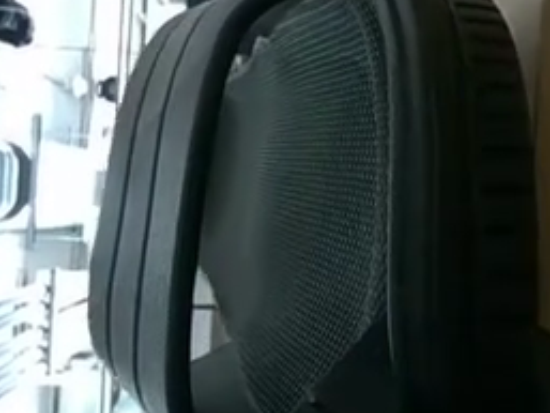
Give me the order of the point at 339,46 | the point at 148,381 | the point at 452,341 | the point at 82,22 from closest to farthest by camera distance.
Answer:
the point at 452,341 < the point at 339,46 < the point at 148,381 < the point at 82,22

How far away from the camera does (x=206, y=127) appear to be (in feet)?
0.442

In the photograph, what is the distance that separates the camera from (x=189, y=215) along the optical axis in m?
0.133

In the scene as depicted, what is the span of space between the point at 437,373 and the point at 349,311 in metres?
0.028

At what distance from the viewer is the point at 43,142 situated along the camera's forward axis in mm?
4523

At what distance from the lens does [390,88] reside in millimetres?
95

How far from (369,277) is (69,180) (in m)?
4.663

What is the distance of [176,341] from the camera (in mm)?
134

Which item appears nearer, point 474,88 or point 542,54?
point 474,88

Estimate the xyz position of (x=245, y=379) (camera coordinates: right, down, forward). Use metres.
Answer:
(-0.005, 0.032, 0.128)

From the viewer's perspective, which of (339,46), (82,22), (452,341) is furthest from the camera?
(82,22)

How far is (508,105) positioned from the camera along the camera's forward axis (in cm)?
8.9

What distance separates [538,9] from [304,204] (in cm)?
5.3

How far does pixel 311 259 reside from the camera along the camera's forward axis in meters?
0.116

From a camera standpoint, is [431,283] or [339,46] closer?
[431,283]

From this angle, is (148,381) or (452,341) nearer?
(452,341)

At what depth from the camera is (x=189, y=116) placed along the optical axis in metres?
0.135

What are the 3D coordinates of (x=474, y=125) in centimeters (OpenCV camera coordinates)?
(2.6, -1.1, 8.8)

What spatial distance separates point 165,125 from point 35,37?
472.7 centimetres

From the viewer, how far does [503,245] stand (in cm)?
8.4

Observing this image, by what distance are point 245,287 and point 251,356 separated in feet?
0.041

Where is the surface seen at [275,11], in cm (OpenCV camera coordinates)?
(0.1, -3.6, 13.1)
